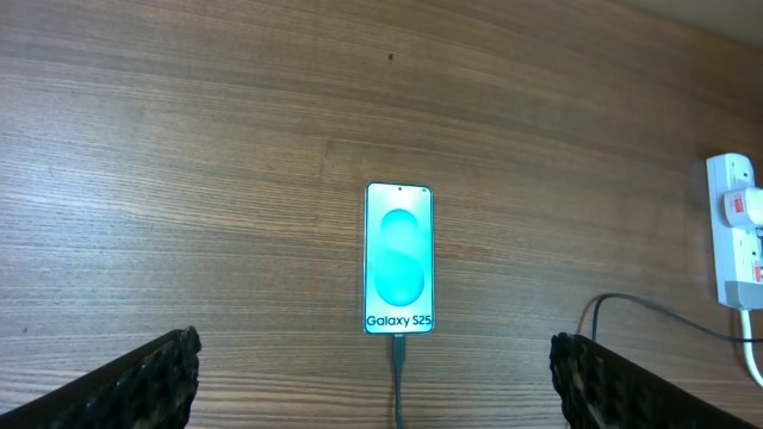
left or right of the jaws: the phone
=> Right.
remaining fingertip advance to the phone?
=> 25.1 centimeters.
